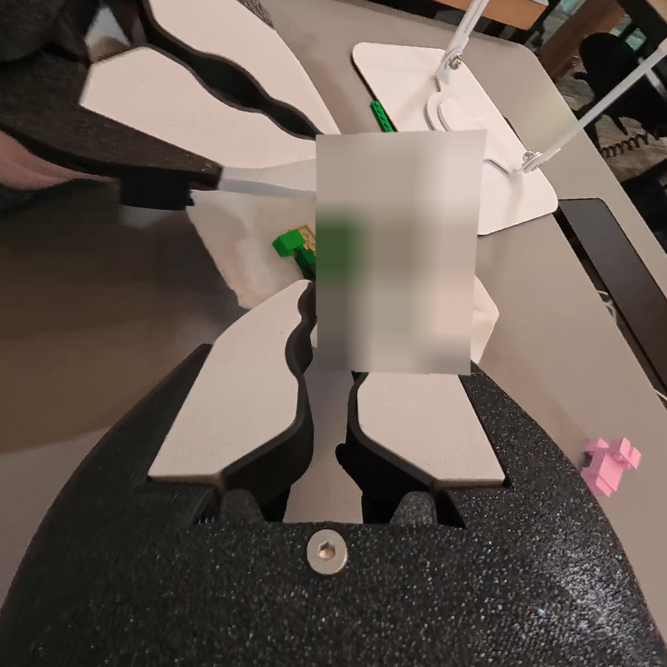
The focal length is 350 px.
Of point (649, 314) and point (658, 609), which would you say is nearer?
point (658, 609)

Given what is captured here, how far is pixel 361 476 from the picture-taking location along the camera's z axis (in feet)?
0.251

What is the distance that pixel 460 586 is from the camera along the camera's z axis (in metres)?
0.049

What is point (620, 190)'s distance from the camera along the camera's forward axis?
0.436m

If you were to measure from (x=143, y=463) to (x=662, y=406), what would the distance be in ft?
1.339

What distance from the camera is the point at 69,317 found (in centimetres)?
16.1

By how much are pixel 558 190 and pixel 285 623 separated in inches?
18.16

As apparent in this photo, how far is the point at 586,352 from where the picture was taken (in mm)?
297

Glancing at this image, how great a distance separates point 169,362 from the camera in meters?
0.172

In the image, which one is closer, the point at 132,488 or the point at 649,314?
the point at 132,488

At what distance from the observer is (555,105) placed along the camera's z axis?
0.452 m

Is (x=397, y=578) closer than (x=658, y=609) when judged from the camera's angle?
Yes

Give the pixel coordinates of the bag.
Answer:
(248, 263)

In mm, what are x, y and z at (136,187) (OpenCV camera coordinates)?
(-71, -53, 120)

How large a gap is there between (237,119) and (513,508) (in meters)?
0.130

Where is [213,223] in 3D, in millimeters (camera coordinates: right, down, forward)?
(-57, -53, 160)

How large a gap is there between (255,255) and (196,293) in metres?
0.043

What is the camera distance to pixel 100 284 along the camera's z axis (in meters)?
0.170
